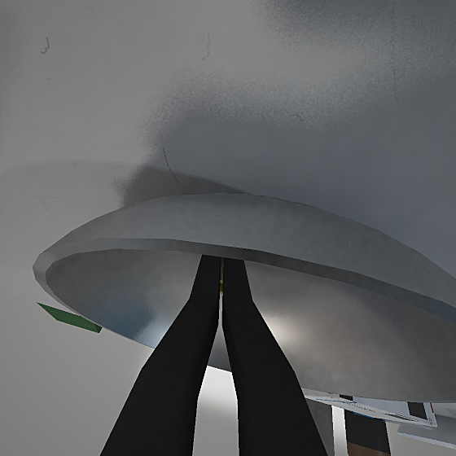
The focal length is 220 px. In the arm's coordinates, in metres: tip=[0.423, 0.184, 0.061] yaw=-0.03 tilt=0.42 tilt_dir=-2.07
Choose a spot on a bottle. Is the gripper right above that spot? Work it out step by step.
Bottle: pixel (366, 435)
Spot straight below the gripper: (224, 253)
Gap right in the image ≈ 0.180 m
Gap up in the image ≈ -0.251 m
Image right, in the arm's axes = (cos(yaw), sin(yaw)) = (cos(-0.03), sin(-0.03)) = (1.000, -0.030)
Image up, in the arm's axes = (-sin(yaw), cos(yaw)) = (0.030, 1.000)
Move = gap right · image right + gap up · image up = 0.180 · (1.000, -0.030) + (-0.251) · (0.030, 1.000) = (0.172, -0.256) m
New position = tip + move = (0.423, 0.184) + (0.172, -0.256) = (0.595, -0.072) m
Length of the move = √(0.172² + (-0.256)²) = 0.308 m
Lined up (within 0.02 m)? 0.308 ≥ 0.02, so no
